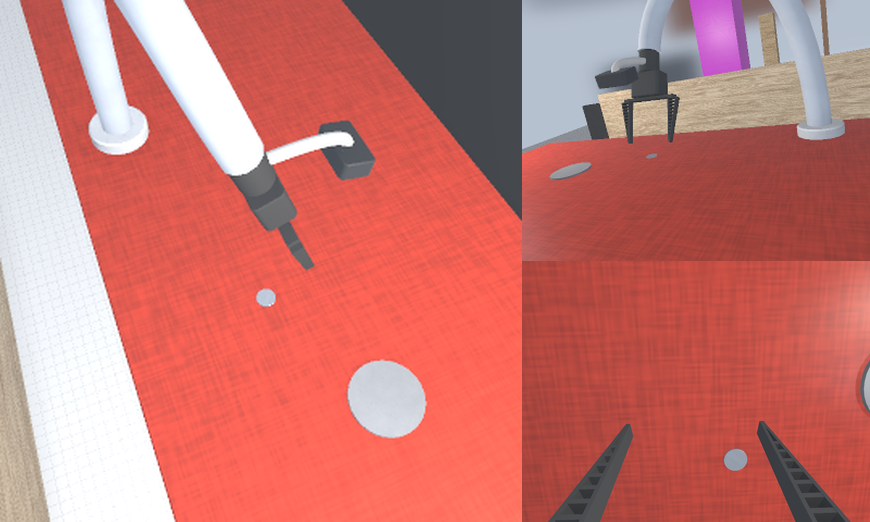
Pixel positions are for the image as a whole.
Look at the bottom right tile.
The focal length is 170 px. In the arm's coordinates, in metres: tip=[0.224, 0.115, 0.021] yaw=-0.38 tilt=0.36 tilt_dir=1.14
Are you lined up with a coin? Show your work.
Coin: at (735, 459)
Going straight down, the gripper lands at: (693, 410)
Gap right in the picture ~ 0.044 m
Gap up in the picture ~ -0.056 m
Picture right, in the arm's axes = (cos(yaw), sin(yaw)) = (cos(-0.38), sin(-0.38)) = (0.929, -0.371)
Picture up, in the arm's axes = (-sin(yaw), cos(yaw)) = (0.371, 0.929)
Move = gap right * picture right + gap up * picture up = 0.044 * (0.929, -0.371) + (-0.056) * (0.371, 0.929) = (0.020, -0.068) m
Target = tip + move = (0.224, 0.115) + (0.020, -0.068) = (0.244, 0.047) m
Length of the move = sqrt(0.020**2 + (-0.068)**2) = 0.071 m
Lined up (within 0.02 m)? 0.071 >= 0.02, so no
